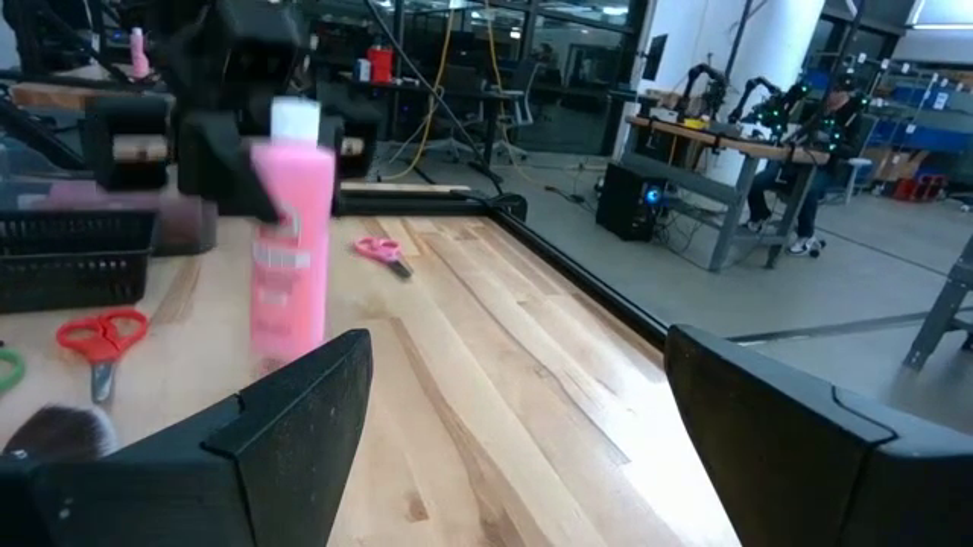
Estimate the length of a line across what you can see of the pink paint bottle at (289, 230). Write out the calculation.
True size ≈ 4.1 cm
Opposite edges: (257, 230), (327, 230)
Size in the image = 327 - 257 = 70 px
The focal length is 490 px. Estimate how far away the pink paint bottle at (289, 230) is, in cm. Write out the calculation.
Depth = focal length * true size / size in the image = 490 * 4.1 / 70 = 28.7 cm
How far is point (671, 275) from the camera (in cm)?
291.3
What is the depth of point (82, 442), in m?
0.275
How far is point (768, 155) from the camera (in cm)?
287.6
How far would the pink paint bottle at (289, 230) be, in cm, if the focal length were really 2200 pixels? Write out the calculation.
Depth = focal length * true size / size in the image = 2200 * 4.1 / 70 = 128.9 cm
